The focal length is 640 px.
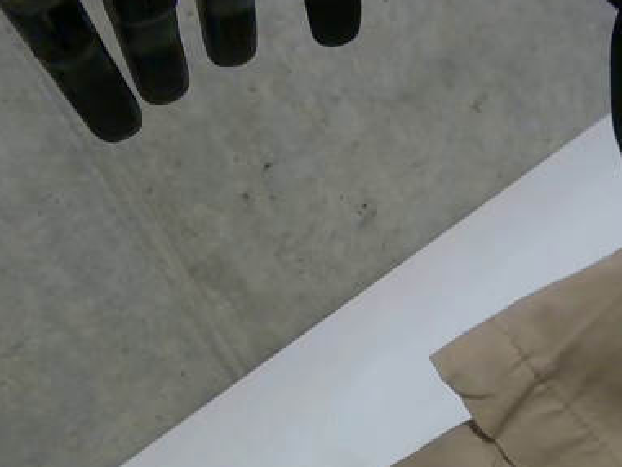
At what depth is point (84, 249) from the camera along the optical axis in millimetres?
573

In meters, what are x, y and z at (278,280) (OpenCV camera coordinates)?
(-0.032, 0.047, 0.647)

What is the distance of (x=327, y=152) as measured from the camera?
687mm

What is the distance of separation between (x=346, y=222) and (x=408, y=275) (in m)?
0.099

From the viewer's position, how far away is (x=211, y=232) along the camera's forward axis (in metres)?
0.624

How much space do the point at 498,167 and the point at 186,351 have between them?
0.439 meters

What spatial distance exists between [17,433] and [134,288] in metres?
0.154

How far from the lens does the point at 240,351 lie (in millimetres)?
621

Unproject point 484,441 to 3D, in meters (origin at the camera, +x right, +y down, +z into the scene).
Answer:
(0.066, 0.080, 0.236)

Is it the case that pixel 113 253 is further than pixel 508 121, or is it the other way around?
pixel 508 121

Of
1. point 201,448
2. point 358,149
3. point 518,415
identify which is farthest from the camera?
point 358,149

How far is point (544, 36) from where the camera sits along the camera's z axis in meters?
0.832

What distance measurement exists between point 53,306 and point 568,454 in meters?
0.460

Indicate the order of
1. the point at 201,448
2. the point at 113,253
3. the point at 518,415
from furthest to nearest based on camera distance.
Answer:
1. the point at 113,253
2. the point at 201,448
3. the point at 518,415

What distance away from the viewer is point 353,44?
713mm

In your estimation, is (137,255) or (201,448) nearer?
(201,448)

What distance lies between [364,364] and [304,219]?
232 millimetres

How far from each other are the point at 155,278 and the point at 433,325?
0.869ft

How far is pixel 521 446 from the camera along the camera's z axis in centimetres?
22.7

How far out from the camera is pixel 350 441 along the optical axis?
37.2 centimetres

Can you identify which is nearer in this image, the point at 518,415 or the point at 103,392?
the point at 518,415

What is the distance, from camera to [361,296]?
0.645 m

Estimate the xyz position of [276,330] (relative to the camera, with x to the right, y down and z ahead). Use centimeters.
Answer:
(-3.4, 9.8, 63.9)
